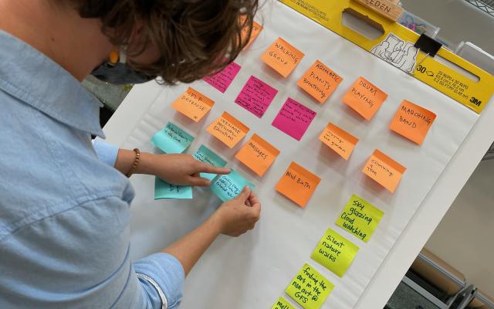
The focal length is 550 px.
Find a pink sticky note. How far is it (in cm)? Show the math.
Pixel: (293, 118)
Opposite edges: (273, 126), (314, 111)
Size in the image = sqrt((314 - 273)^2 + (126 - 111)^2) = 44 px
Physical size ≈ 9.8 cm
Depth = focal length * physical size / size in the image = 550 * 9.8 / 44 = 122.5 cm
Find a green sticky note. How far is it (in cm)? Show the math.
Pixel: (360, 218)
Opposite edges: (343, 209), (377, 226)
Size in the image = sqrt((377 - 343)^2 + (226 - 209)^2) = 38 px
Physical size ≈ 8.2 cm
Depth = focal length * physical size / size in the image = 550 * 8.2 / 38 = 118.7 cm
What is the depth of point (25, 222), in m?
0.79
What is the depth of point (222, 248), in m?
1.25
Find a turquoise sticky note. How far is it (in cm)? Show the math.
Pixel: (229, 185)
Opposite edges: (211, 190), (251, 183)
Size in the image = sqrt((251 - 211)^2 + (190 - 183)^2) = 41 px
Physical size ≈ 9.3 cm
Depth = focal length * physical size / size in the image = 550 * 9.3 / 41 = 124.8 cm
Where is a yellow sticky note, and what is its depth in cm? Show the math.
Pixel: (334, 252)
Opposite edges: (320, 239), (349, 266)
Size in the image = sqrt((349 - 320)^2 + (266 - 239)^2) = 40 px
Physical size ≈ 8.4 cm
Depth = focal length * physical size / size in the image = 550 * 8.4 / 40 = 115.5 cm
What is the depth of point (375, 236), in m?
1.18
